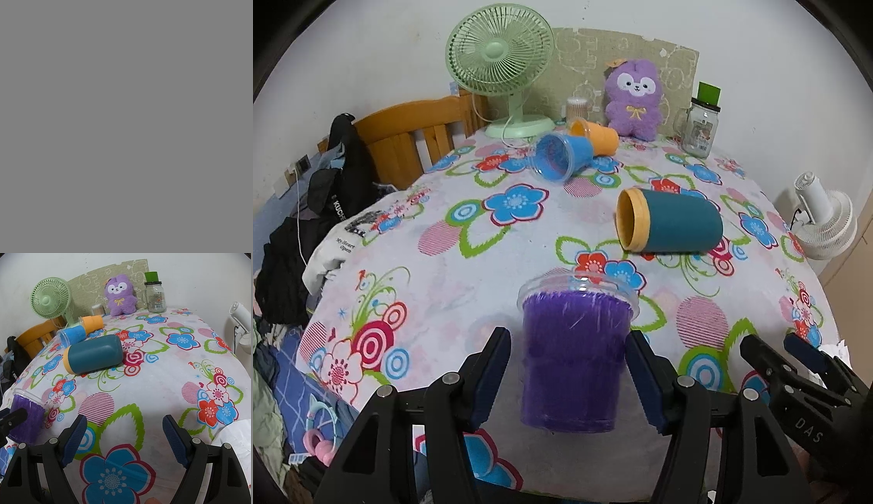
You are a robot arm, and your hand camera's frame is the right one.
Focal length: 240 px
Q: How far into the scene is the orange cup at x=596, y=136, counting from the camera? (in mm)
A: 344 mm.
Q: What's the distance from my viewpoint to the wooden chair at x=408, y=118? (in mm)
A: 532 mm.
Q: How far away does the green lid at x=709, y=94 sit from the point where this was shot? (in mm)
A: 341 mm.
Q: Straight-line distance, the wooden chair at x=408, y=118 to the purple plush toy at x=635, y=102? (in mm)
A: 687 mm.
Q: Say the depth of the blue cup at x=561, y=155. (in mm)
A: 337 mm.
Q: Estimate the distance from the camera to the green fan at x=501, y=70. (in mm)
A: 324 mm.
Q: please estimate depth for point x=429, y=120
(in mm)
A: 545 mm.
